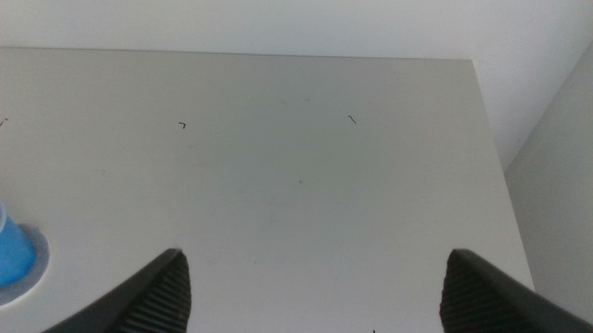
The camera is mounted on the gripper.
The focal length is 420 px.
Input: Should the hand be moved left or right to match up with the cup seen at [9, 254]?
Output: Left, as far as I can tell.
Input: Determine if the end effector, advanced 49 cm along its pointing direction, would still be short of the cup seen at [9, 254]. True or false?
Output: false
